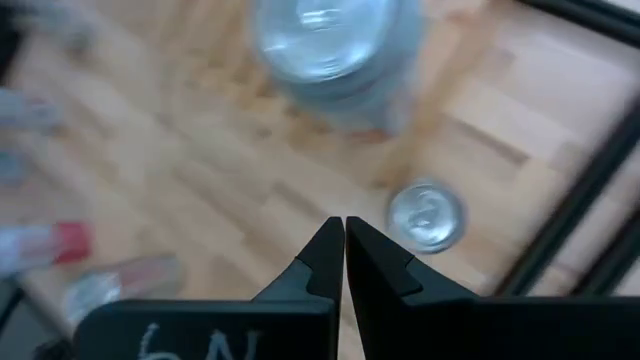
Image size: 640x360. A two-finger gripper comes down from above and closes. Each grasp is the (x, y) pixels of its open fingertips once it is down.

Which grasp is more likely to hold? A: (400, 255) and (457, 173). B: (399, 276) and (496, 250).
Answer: A

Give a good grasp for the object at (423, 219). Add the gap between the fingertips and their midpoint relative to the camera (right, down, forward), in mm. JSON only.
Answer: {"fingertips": [[380, 231], [472, 197]], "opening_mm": 82, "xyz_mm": [92, 32, 279]}

